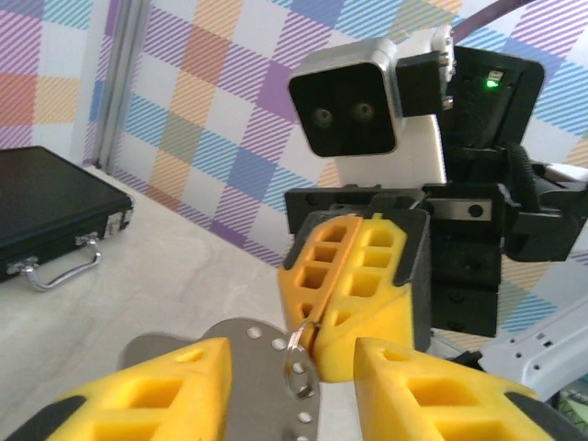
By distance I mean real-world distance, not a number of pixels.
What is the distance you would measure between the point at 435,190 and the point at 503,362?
1.019 ft

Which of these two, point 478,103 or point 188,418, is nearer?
point 188,418

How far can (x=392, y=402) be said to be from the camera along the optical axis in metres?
0.063

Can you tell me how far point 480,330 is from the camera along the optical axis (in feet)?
0.531

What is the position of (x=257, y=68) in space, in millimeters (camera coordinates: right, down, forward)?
(-59, -291, 682)

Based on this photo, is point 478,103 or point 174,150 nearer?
point 478,103

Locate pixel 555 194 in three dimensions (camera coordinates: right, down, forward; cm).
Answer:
(16.8, -1.7, 22.5)

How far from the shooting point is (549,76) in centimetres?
55.7

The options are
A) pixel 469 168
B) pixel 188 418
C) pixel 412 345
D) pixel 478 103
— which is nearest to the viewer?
pixel 188 418

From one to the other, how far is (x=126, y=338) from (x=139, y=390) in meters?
0.403

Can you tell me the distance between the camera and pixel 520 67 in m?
0.195

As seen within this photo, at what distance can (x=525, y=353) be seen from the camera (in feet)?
1.211

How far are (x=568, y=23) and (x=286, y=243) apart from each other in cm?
59.1

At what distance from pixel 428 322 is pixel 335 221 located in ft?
0.178

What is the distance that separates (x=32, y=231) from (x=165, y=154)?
405mm

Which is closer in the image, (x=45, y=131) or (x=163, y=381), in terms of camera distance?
(x=163, y=381)

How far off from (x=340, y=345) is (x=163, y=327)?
407 millimetres

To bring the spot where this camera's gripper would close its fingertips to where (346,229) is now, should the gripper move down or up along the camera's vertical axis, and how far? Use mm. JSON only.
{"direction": "up", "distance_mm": 32}

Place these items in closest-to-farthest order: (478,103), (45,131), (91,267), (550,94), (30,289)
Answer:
1. (478,103)
2. (30,289)
3. (91,267)
4. (550,94)
5. (45,131)

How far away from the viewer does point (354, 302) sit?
0.384 ft

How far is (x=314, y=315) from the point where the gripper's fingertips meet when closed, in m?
0.026

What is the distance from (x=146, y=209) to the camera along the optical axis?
0.689 meters

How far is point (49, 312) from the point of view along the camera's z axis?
1.351ft

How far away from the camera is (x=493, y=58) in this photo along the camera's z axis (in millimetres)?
190

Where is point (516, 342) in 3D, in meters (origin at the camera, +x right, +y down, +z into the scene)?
(0.246, 0.130, 0.385)

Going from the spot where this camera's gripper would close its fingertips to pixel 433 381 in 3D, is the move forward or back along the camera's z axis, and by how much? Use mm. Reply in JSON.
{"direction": "back", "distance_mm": 21}

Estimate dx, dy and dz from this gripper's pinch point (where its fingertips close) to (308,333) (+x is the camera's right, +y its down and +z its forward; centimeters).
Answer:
(0.5, 0.0, 2.1)
